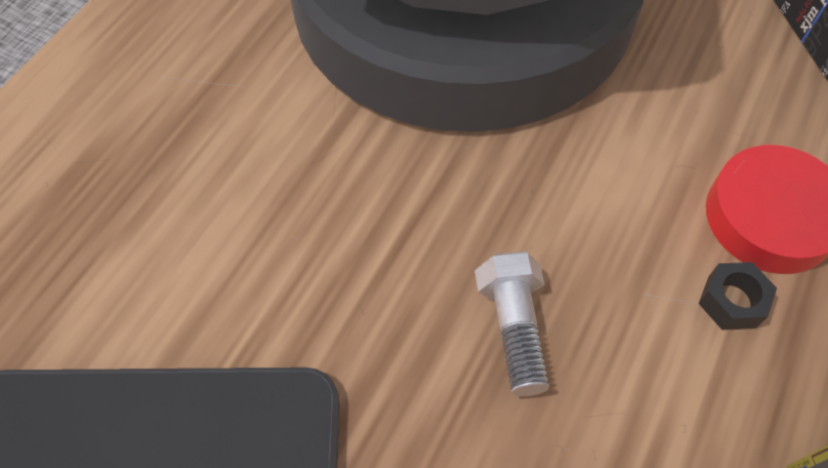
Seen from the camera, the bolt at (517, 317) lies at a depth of 234 millimeters.
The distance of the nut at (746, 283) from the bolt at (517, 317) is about 80 millimeters.
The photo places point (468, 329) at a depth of 248 millimeters.
